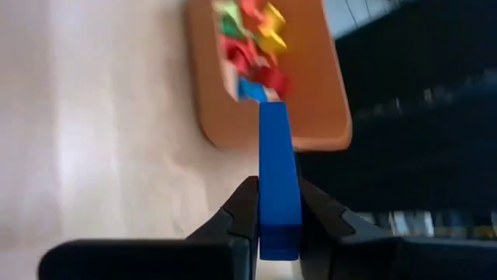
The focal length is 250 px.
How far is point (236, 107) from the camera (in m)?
0.251
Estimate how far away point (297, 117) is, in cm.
39.5
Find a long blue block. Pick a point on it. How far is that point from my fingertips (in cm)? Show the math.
Where the fingertips would meet: at (274, 184), depth ≈ 10.9 cm
Long blue block: at (280, 208), depth ≈ 8.1 cm
Ahead = object depth - fingertip depth = 8.1 - 10.9 = -2.8 cm
Right of the fingertips ≈ -0.1 cm
Down from the fingertips ≈ 0.3 cm
Distance = √(ahead² + right² + down²) = √((-2.8)² + (-0.1)² + 0.3²) = 2.8 cm
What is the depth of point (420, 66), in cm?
115.9
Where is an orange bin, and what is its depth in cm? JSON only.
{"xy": [316, 99], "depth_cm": 37.9}
